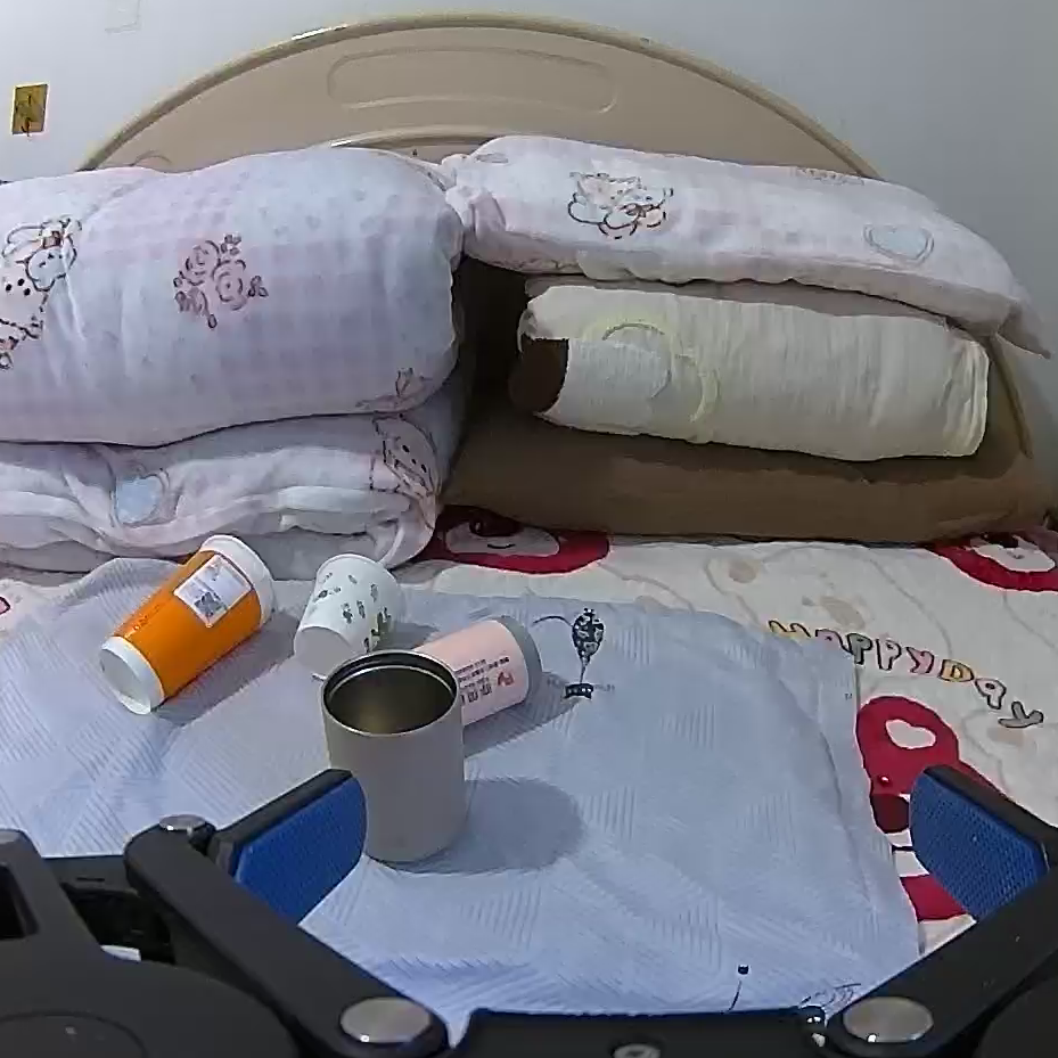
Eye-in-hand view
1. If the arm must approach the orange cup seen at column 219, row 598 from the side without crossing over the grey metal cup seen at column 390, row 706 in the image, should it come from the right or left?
left
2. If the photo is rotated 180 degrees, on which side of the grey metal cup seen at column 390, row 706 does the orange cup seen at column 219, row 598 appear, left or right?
right
